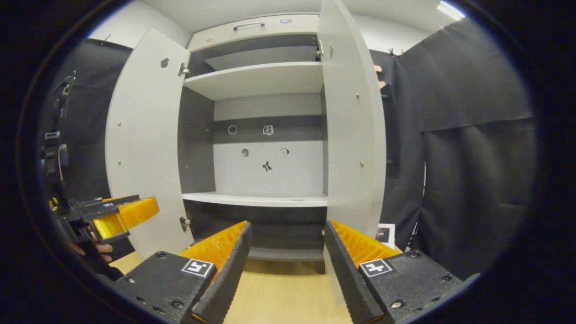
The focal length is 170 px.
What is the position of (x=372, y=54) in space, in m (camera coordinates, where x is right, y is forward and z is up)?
(0.645, 0.902, 0.915)

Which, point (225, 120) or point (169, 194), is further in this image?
point (225, 120)

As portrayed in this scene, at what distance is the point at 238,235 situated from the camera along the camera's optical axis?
0.407 feet

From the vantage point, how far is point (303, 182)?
2.484 feet

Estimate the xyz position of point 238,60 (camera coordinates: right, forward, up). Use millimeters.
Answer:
(-216, 584, 498)

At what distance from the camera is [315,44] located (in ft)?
1.572

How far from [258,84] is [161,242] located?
69.7 cm

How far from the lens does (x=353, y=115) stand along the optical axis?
0.743ft

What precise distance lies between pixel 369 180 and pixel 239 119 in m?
0.695

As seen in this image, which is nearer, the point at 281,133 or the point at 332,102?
the point at 332,102

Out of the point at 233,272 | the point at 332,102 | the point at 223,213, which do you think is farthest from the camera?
the point at 223,213

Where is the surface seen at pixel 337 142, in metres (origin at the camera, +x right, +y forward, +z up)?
(0.105, 0.346, 0.046)

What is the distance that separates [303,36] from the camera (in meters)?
0.430

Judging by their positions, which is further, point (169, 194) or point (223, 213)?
point (223, 213)

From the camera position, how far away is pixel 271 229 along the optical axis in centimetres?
63.0

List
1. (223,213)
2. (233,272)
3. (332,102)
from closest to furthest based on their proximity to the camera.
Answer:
1. (233,272)
2. (332,102)
3. (223,213)

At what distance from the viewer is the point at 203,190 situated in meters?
0.649

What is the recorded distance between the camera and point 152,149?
0.343 metres

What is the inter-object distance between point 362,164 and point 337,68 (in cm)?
22.8

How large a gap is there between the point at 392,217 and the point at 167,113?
4.264 ft

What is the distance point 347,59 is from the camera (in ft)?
0.685

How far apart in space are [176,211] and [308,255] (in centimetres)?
44.4

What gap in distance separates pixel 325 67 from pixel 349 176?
1.168ft
